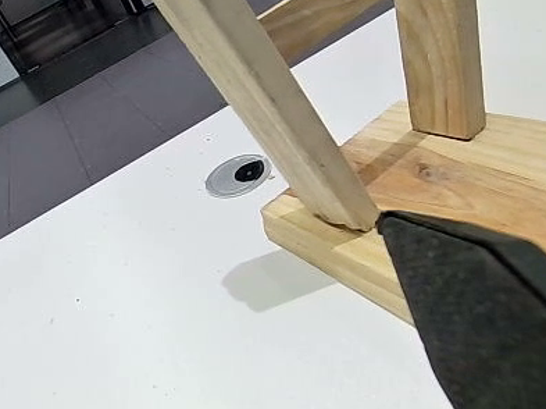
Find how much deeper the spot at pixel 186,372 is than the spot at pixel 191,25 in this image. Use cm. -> 5.1 centimetres.
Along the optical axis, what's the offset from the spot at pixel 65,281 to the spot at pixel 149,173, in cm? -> 13.3 centimetres.
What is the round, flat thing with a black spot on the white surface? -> It looks like a googly eye, or possibly a cable grommet set in the tabletop.
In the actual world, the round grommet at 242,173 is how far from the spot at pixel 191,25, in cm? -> 23.3 centimetres.
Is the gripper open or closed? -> I can't tell for sure, because only one dark finger of the gripper is in view.
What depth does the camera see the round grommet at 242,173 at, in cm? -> 41.9 centimetres.
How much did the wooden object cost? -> Can't tell from the photo.
